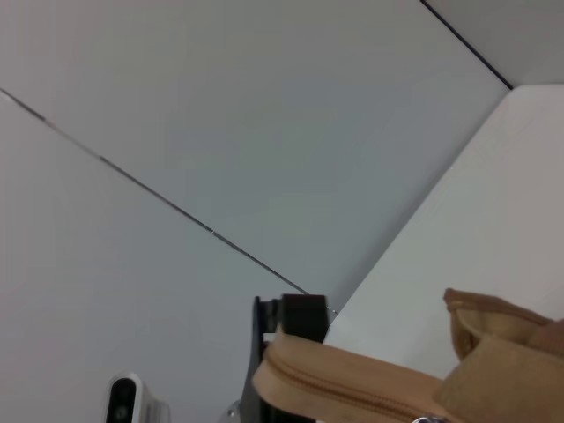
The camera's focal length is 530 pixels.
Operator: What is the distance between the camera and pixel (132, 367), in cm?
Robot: Approximately 73.8 cm
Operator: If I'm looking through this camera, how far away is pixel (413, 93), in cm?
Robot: Approximately 72.8 cm
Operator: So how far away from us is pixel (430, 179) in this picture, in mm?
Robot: Approximately 764 mm
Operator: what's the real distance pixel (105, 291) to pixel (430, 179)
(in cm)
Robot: Approximately 47.2 cm
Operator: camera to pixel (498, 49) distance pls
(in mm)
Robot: Approximately 666 mm
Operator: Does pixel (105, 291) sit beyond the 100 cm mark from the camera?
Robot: No
